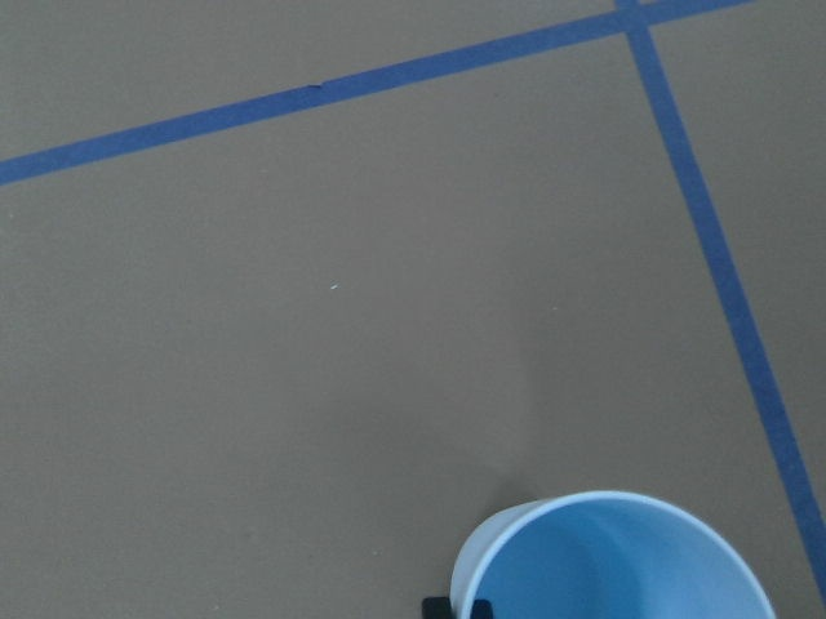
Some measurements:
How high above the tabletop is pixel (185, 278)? Pixel (185, 278) is 0 mm above the tabletop.
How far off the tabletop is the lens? The lens's height over the tabletop is 230 mm.
